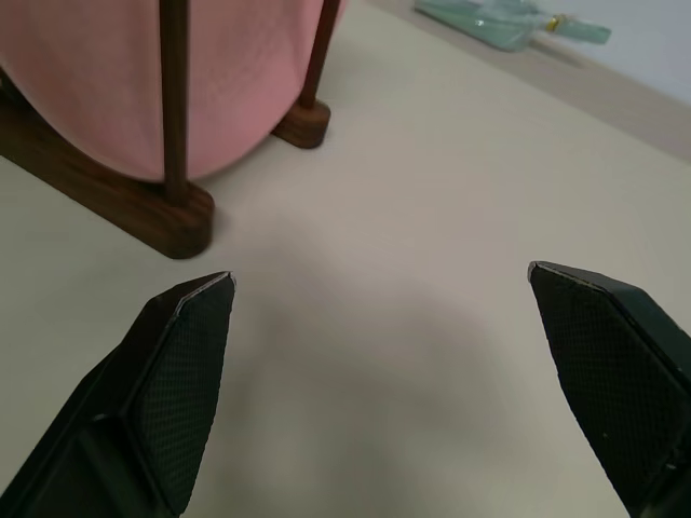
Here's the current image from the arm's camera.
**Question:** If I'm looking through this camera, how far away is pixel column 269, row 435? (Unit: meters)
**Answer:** 0.126 meters

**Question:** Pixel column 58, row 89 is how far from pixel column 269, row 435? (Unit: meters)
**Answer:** 0.112 meters

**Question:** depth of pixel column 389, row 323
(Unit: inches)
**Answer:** 6.6 inches

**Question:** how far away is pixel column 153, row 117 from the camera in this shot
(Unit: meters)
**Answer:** 0.143 meters

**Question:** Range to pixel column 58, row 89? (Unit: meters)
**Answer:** 0.111 meters

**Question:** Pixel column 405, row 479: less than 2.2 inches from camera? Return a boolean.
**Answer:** false

